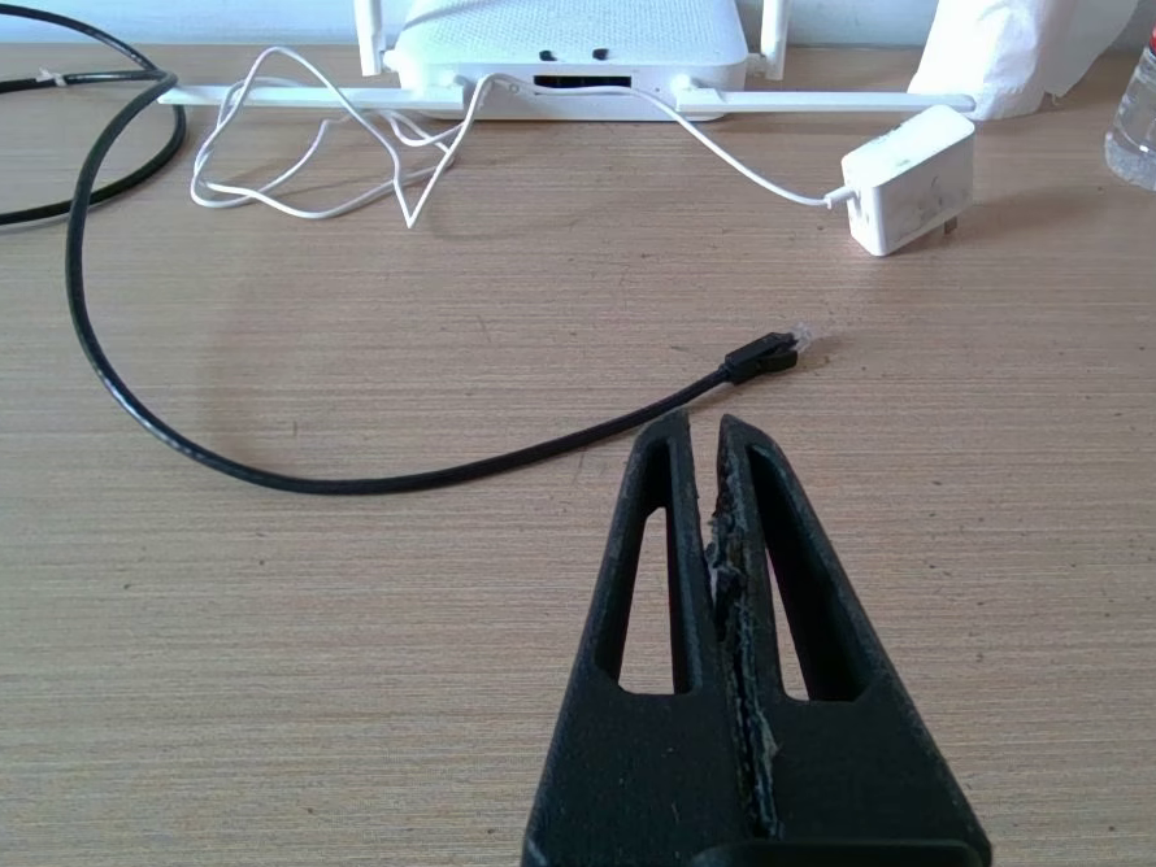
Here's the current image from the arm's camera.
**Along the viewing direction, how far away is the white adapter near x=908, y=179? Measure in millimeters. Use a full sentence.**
The distance between the lens and the white adapter near x=908, y=179 is 406 millimeters.

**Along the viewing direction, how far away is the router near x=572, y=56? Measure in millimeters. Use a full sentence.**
The distance between the lens and the router near x=572, y=56 is 500 millimeters.

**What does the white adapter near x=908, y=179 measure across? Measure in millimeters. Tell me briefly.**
In reality, the white adapter near x=908, y=179 is 66 millimeters wide.

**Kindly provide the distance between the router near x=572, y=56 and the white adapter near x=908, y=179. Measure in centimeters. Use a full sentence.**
The segment joining the router near x=572, y=56 and the white adapter near x=908, y=179 has a length of 22.1 centimeters.

